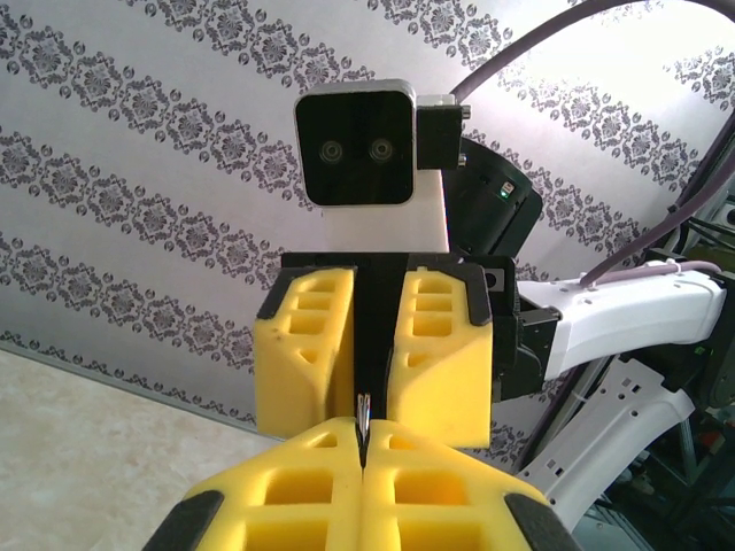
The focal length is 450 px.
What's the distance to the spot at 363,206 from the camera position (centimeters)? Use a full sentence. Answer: Relative to the camera, the spot at 363,206 sits at a depth of 17.7 cm.
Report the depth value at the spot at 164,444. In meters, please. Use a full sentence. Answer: From the lens, the spot at 164,444 is about 0.527 m away.
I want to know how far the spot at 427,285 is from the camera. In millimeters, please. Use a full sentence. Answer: The spot at 427,285 appears at a camera distance of 146 mm.
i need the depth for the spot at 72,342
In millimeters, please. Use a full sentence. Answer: The depth of the spot at 72,342 is 646 mm.
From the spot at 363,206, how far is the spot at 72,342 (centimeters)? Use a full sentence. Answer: The vector from the spot at 363,206 to the spot at 72,342 has a length of 63.8 cm.
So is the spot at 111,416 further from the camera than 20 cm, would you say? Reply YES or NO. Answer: YES
